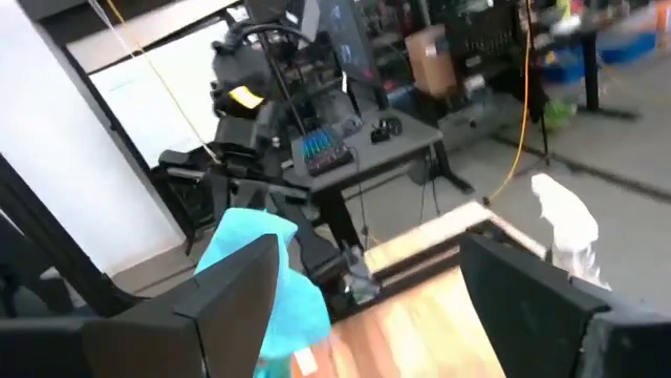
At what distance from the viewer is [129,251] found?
3.11m

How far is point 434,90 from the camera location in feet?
7.66

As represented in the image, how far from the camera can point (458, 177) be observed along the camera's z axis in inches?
105.75

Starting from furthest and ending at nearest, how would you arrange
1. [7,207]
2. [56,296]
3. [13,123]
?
[13,123]
[56,296]
[7,207]

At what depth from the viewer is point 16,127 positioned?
8.529ft

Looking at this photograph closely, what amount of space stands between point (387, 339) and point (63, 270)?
0.55 metres

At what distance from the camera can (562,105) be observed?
9.265 feet

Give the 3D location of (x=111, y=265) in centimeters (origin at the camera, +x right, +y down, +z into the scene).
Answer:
(-208.8, 68.0, 306.6)

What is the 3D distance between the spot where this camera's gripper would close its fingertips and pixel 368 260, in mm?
735

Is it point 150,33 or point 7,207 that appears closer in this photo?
point 7,207

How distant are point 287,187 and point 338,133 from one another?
36.28 inches

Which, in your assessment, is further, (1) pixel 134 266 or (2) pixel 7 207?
(1) pixel 134 266

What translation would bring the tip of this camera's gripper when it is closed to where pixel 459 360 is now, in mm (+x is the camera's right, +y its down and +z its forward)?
(177, 252, 427)

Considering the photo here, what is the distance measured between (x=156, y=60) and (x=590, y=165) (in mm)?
3583

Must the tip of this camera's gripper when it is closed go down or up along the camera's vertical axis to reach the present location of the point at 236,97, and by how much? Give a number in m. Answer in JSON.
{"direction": "up", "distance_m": 0.127}

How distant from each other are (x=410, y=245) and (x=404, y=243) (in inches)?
0.82

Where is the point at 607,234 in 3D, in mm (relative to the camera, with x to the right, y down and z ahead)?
(1377, 230, 1746)

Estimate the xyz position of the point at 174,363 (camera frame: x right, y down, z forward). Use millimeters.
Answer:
(-25, 26, 51)

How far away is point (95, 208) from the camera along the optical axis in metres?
2.95

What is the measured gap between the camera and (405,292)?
705 mm

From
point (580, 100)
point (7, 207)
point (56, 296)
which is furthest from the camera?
point (580, 100)

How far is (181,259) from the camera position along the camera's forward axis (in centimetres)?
307.1

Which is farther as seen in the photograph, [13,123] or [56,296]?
[13,123]

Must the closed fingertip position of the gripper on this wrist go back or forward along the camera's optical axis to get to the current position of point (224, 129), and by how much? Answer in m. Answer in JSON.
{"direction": "forward", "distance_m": 0.285}

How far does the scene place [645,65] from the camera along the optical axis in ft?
10.85

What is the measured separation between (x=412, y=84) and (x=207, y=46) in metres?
1.97

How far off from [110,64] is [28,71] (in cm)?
58.1
